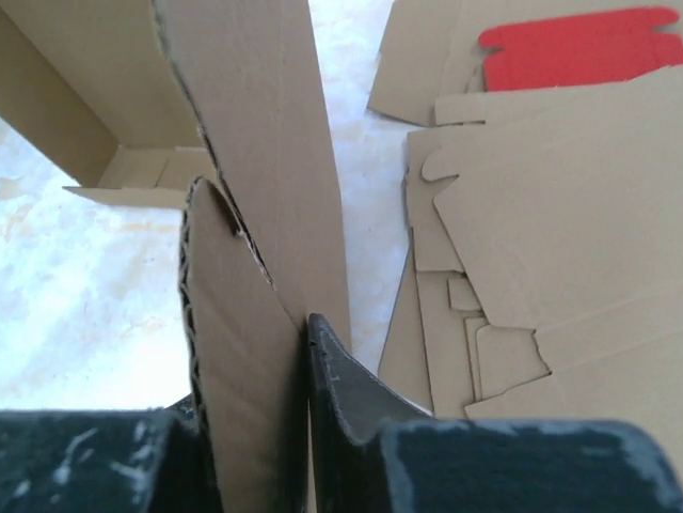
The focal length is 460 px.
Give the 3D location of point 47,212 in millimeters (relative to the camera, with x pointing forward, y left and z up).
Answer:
(431, 288, 44)

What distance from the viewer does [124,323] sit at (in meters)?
0.380

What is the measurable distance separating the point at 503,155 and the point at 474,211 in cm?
5.6

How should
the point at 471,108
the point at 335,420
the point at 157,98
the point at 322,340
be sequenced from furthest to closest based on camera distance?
the point at 471,108, the point at 157,98, the point at 322,340, the point at 335,420

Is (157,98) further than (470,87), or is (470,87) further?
(470,87)

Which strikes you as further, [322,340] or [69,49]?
[69,49]

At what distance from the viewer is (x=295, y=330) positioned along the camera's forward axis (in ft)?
0.394

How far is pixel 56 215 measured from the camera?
42.9cm

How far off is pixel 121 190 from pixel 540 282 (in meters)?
0.352

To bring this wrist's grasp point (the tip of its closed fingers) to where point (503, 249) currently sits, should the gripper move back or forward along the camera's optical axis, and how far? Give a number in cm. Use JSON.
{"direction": "forward", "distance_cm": 20.3}

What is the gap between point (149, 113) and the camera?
15.36 inches

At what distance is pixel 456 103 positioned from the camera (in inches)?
15.85

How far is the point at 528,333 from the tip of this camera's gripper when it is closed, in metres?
0.235

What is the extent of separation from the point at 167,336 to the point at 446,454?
1.232 feet

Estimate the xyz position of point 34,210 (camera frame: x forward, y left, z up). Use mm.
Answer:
(433, 303, 46)

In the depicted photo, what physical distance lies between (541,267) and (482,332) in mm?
65

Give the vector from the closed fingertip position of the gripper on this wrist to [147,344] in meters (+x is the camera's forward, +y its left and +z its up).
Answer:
(0.222, 0.146, -0.051)

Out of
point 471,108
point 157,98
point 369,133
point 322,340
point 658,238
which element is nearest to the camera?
point 322,340

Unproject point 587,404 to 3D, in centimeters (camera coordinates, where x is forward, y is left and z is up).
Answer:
(30.9, -16.0, -9.6)

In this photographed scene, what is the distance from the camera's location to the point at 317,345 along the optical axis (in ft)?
0.370

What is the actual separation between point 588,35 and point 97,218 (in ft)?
1.549

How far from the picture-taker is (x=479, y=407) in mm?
313

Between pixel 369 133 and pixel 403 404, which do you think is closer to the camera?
pixel 403 404

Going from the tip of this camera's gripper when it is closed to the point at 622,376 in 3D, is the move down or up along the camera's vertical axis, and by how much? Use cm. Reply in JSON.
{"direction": "down", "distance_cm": 5.8}

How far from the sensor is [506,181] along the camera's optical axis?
14.60 inches

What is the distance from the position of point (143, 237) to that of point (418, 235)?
245 mm

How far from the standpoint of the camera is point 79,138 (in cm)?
39.0
